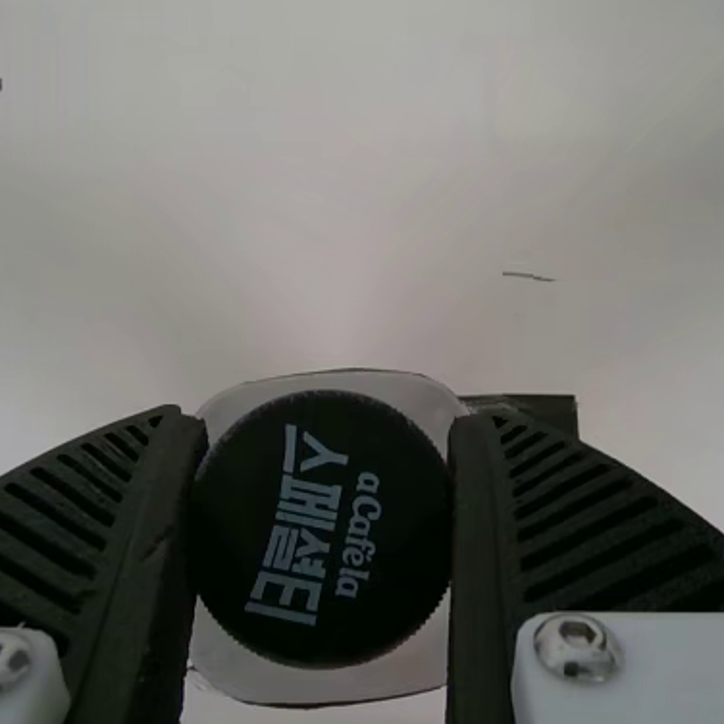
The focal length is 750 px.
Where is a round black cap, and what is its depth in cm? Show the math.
Position in the image: (322, 513)
Edges: (320, 391), (320, 667)
Span in pixels = 667 − 391 = 276 px
Physical span ≈ 3.8 cm
Depth = focal length × physical span ÷ span in pixels = 750 × 3.8 ÷ 276 = 10.3 cm
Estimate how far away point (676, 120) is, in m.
0.380
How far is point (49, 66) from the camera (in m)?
0.345
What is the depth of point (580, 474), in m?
0.103
